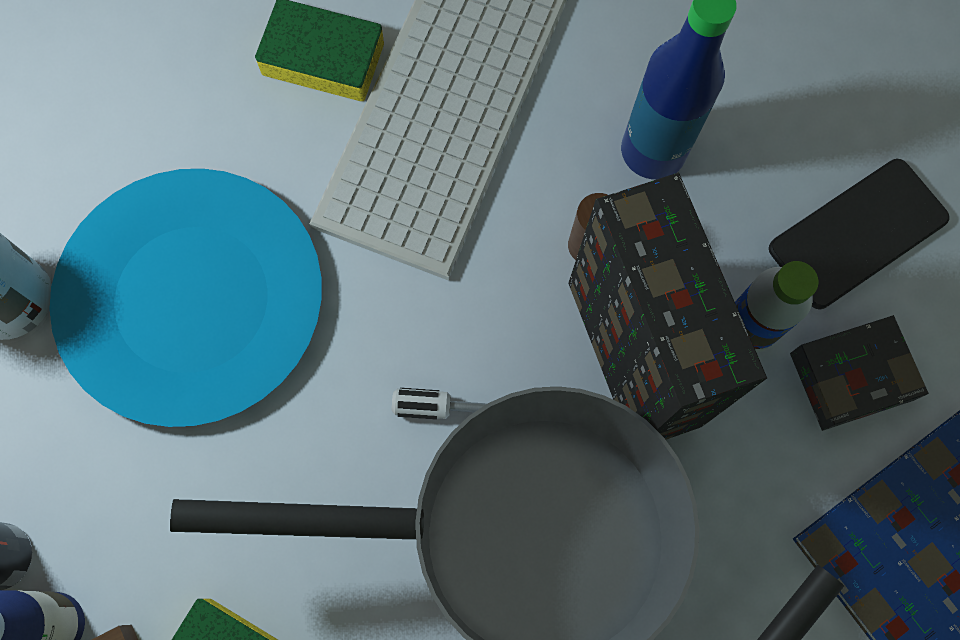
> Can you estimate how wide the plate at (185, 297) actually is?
roughly 22.6 centimeters
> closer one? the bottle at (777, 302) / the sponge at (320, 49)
That's the bottle.
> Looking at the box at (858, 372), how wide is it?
The box at (858, 372): about 9.0 centimeters.
